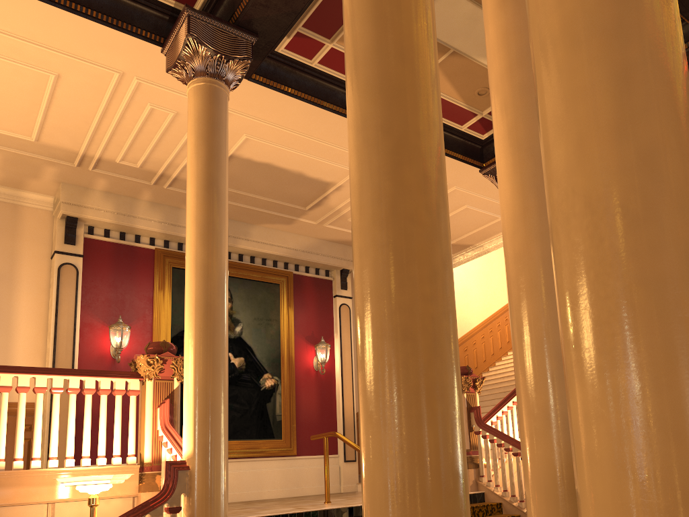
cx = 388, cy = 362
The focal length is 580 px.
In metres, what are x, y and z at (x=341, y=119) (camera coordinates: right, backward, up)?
(-0.67, -7.44, 3.09)

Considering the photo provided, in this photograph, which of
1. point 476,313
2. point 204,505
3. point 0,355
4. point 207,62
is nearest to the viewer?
point 204,505

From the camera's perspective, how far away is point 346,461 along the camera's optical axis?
1103 centimetres

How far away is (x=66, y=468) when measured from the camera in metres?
5.10

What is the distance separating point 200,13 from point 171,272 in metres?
5.28

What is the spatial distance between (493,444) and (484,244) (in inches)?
212

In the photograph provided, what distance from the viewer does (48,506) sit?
5040mm

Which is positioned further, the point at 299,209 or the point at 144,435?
the point at 299,209

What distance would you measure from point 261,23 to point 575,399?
5.27m

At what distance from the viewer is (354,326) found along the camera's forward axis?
12.2 m

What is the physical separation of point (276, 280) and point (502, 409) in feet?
16.1

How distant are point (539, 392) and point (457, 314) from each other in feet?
39.0

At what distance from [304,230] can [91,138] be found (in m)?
3.99

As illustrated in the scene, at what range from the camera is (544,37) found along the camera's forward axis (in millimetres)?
1418

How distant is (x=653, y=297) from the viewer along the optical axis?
1.19m

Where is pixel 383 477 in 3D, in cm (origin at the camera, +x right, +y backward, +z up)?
(-2, -179, -35)

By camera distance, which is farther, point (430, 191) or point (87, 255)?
point (87, 255)

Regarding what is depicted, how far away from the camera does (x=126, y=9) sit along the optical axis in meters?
5.22

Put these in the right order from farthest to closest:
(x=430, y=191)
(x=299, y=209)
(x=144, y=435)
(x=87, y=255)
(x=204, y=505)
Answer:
(x=299, y=209), (x=87, y=255), (x=144, y=435), (x=204, y=505), (x=430, y=191)

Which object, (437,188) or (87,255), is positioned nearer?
(437,188)

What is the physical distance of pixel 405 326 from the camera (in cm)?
184

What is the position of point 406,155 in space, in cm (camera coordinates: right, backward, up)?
(4, -195, 69)

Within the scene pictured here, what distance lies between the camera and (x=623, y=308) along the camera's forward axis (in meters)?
1.21
